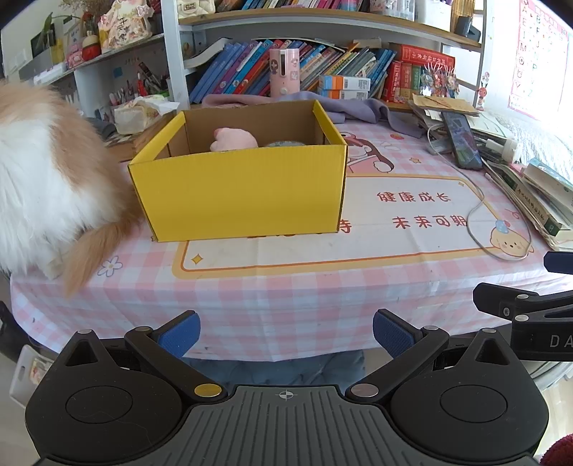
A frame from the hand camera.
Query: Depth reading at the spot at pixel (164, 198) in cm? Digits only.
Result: 27.9
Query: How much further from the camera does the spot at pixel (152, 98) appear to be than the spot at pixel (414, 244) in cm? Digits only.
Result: 20.0
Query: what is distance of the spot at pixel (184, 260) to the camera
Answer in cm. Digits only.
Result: 30.2
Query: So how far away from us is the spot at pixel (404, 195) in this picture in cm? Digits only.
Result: 39.6
